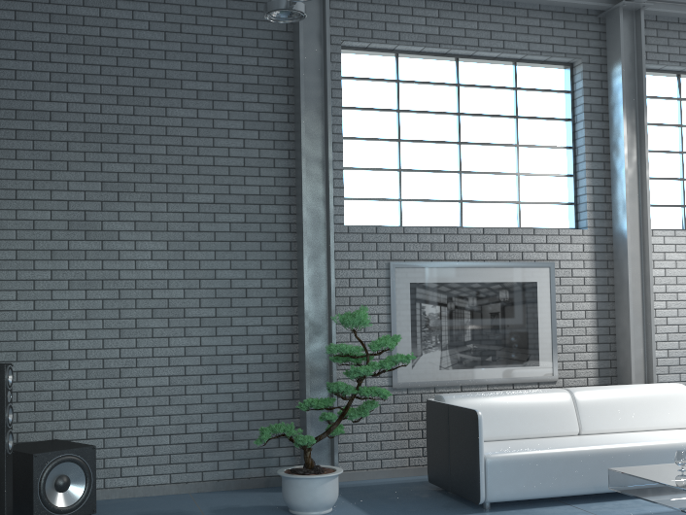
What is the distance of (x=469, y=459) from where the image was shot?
18.5 ft

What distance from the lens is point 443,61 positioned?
24.3 feet

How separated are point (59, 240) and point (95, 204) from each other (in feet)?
1.20

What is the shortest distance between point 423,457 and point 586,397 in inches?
53.8

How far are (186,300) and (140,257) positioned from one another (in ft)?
1.51

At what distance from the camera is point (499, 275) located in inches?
283

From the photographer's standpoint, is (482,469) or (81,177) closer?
(482,469)

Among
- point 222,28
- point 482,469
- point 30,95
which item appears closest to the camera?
point 482,469

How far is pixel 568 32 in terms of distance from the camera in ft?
24.8

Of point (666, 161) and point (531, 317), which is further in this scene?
point (666, 161)

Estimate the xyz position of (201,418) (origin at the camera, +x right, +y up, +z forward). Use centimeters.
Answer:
(-106, -120, 640)

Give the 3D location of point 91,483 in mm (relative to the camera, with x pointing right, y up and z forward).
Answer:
(-1652, -1486, 5603)

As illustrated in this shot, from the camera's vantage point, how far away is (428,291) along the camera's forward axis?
6.99 m

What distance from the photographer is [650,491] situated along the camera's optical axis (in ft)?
17.2

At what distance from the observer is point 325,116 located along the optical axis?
260 inches

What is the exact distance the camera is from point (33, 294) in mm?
6112

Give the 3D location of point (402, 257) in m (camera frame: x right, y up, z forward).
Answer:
(0.48, 0.00, 6.97)

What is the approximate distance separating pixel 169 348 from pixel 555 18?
431 centimetres

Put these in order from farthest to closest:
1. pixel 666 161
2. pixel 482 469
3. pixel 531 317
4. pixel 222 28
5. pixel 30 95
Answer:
1. pixel 666 161
2. pixel 531 317
3. pixel 222 28
4. pixel 30 95
5. pixel 482 469

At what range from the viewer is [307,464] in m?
5.66

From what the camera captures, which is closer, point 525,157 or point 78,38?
point 78,38

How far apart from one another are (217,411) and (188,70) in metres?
2.59

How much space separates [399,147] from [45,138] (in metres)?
2.81
